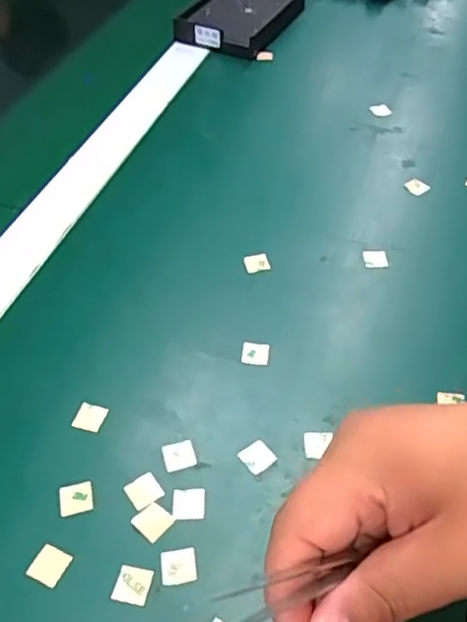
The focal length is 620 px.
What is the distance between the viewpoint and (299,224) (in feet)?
1.465

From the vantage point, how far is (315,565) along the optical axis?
217mm

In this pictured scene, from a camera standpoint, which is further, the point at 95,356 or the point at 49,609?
the point at 95,356

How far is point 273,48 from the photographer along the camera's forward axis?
0.626 m

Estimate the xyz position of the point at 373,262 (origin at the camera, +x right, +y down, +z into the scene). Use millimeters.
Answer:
(97, -34, 425)

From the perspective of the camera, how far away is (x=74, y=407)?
14.01 inches

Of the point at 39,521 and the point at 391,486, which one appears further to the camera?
the point at 39,521

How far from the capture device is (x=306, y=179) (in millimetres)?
478

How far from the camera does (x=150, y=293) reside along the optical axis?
0.417 m

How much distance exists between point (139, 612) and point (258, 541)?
0.062 metres

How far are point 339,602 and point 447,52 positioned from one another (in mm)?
596

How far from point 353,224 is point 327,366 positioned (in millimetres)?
125

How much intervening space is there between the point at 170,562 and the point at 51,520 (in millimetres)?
64

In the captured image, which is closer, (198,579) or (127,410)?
(198,579)

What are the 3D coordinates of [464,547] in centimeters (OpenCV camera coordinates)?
(8.0, 8.2, 21.1)

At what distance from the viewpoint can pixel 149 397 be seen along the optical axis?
0.360 meters

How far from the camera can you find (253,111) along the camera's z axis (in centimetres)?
54.5

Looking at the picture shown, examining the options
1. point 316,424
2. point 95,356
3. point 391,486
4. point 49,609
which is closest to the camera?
point 391,486

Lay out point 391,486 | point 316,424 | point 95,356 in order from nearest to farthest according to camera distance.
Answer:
point 391,486 < point 316,424 < point 95,356

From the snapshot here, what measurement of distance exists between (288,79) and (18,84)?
1.540 metres

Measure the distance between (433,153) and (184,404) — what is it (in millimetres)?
312

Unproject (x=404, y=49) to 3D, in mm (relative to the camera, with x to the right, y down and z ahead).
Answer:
(173, -265, 621)

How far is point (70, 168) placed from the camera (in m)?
0.514
